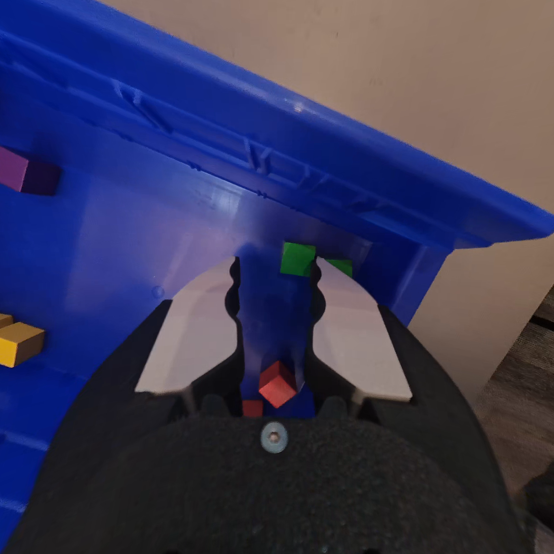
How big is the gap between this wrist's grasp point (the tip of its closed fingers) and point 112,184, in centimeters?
12.2

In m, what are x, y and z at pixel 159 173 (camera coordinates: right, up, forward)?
(-0.078, 0.069, 0.154)

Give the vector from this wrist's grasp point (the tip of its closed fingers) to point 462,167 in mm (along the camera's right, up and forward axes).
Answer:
(126, 64, 12)

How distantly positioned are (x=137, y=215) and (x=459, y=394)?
190mm

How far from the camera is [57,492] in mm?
44

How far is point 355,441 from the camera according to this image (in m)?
0.049

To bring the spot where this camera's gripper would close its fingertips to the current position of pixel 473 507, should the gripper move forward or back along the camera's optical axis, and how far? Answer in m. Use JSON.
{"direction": "back", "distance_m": 0.102}

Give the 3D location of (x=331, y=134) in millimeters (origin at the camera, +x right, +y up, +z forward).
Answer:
(14, 37, 60)

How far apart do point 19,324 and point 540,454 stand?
76.09 inches

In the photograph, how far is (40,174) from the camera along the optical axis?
143 mm

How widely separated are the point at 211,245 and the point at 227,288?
0.249 feet

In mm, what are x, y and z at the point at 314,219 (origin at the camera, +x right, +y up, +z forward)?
(26, 39, 160)

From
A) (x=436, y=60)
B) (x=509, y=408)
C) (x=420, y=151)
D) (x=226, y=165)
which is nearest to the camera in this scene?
(x=420, y=151)

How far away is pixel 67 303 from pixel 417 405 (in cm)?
22.4

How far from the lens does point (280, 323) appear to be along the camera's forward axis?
0.178m

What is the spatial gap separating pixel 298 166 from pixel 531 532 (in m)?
0.318

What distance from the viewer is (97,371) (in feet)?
0.214

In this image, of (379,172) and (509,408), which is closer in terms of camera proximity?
(379,172)

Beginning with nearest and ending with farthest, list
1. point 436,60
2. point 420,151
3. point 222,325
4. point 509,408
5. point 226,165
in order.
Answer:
point 420,151 → point 222,325 → point 226,165 → point 436,60 → point 509,408

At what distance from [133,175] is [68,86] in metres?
0.059

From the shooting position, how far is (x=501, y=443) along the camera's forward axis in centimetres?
111.0

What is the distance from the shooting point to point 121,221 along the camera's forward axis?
16.1cm

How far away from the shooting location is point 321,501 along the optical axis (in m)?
0.041

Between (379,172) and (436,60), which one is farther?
(436,60)

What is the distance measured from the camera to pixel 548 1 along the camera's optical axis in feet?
0.445

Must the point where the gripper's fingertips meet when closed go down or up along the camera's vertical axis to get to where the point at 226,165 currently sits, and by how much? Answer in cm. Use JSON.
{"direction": "up", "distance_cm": 4.8}

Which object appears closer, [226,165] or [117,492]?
[117,492]
